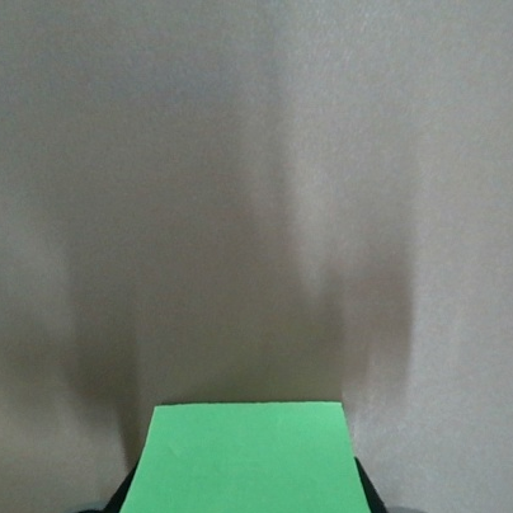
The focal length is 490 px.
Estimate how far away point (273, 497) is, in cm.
11.6
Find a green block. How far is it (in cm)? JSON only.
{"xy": [236, 481], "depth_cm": 12.1}
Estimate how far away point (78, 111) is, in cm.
12.9
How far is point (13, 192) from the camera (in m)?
0.135
